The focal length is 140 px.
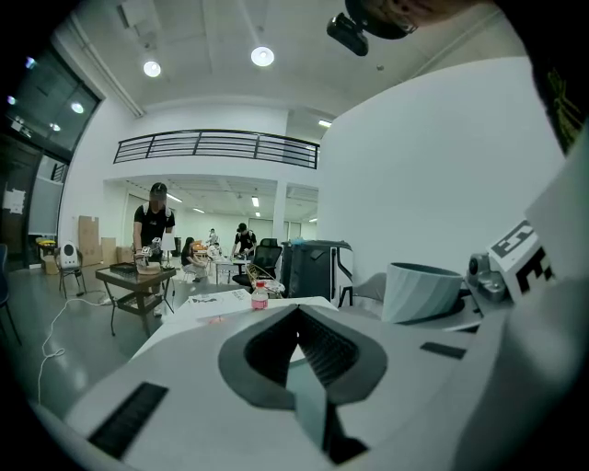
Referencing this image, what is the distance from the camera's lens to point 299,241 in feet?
4.916

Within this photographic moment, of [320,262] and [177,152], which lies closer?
[320,262]

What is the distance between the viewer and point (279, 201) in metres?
2.920

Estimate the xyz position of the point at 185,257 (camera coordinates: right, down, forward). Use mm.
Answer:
(-2498, 480, 2664)

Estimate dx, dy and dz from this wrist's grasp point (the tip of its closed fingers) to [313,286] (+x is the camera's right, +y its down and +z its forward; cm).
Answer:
(17.8, 48.0, 130.2)

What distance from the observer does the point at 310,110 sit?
3229mm

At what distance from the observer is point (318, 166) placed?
3.212 m

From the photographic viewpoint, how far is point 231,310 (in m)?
0.435

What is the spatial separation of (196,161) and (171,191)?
8.003 ft

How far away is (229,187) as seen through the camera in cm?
349.3

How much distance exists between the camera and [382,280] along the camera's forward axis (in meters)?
1.170

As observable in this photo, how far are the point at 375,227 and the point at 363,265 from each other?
18.22 inches

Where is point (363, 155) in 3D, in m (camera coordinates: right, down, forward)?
(0.903, -1.077, 1.613)

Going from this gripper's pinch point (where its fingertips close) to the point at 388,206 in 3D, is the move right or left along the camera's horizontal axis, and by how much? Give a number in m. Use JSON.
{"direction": "right", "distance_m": 0.926}

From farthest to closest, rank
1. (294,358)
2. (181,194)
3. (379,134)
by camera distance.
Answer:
(181,194), (379,134), (294,358)

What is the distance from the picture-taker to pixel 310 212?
18.398 feet

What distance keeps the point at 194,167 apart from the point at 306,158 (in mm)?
2657

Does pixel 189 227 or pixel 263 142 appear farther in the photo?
pixel 189 227

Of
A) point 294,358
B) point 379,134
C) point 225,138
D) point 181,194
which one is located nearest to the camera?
point 294,358

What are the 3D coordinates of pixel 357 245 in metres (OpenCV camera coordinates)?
(0.785, 0.117, 1.683)

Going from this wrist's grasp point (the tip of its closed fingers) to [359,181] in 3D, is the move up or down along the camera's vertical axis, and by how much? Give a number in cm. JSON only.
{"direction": "up", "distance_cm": 78.3}

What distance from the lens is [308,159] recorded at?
128.80 inches

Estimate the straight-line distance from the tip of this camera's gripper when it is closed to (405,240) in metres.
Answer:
1.319

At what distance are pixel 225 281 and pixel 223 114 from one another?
4437mm

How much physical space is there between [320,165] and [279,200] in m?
1.328

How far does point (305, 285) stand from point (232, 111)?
461.8cm

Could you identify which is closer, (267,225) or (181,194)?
(181,194)
